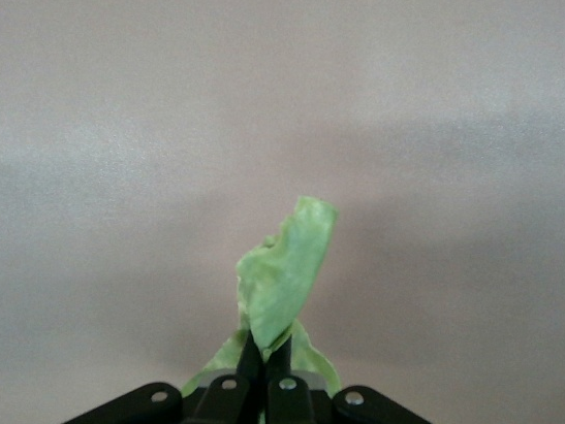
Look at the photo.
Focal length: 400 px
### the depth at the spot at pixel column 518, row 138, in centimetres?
26.0 cm

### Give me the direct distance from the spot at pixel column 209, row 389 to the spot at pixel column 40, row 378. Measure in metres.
0.237 m

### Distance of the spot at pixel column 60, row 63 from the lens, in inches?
10.0 in

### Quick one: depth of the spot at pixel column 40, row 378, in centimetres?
28.6 cm

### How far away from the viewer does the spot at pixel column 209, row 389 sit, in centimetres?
11.5 cm

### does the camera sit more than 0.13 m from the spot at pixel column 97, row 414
No

